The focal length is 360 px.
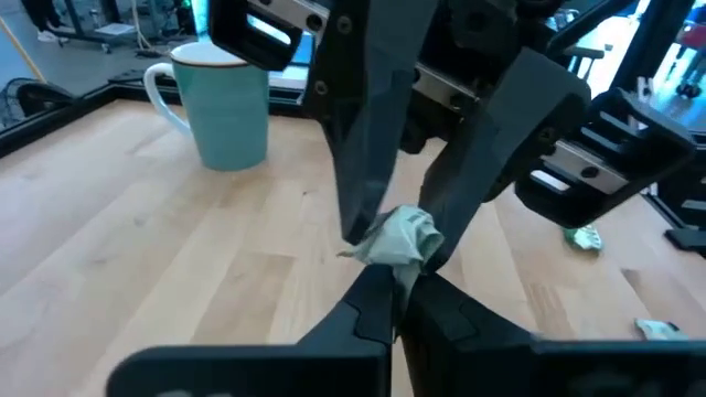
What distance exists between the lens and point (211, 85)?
0.338 m

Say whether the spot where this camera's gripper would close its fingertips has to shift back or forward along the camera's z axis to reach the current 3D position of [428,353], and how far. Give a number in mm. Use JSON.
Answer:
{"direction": "back", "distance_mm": 39}

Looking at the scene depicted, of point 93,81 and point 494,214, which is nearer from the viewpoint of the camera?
point 494,214

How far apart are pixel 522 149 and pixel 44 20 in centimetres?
582.1

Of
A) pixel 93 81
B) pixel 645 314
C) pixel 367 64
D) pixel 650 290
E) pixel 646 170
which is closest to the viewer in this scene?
pixel 367 64

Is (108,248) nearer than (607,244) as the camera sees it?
Yes

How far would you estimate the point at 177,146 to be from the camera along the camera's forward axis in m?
0.438

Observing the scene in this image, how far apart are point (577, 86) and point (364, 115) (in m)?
0.070

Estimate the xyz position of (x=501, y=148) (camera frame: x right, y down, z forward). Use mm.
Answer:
(43, -16, 106)

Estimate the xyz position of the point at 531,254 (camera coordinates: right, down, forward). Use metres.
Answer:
(0.157, 0.046, 0.319)

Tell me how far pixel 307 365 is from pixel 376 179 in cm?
6.1

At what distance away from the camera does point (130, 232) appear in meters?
0.307

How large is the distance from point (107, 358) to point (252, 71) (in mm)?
263

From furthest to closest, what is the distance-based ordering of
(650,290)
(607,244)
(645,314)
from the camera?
(607,244) > (650,290) > (645,314)

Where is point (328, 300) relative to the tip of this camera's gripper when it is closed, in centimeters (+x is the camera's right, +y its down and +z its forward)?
(-3.1, 5.3, 15.3)

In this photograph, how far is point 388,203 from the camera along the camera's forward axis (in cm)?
36.9

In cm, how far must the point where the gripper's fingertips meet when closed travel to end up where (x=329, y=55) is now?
7.4

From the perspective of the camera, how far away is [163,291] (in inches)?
10.17

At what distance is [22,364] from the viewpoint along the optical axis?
0.209 m

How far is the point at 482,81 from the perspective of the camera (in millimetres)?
133

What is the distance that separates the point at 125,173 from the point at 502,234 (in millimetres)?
394

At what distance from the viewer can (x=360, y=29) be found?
4.49 inches

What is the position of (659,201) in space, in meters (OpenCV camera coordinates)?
(0.349, -0.001, 0.407)

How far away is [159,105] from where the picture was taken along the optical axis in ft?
1.297

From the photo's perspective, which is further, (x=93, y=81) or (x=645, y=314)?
(x=93, y=81)

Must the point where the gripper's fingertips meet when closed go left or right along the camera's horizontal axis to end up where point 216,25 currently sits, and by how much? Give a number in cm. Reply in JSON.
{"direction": "left", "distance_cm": 6.6}

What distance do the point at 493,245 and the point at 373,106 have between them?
10.49 inches
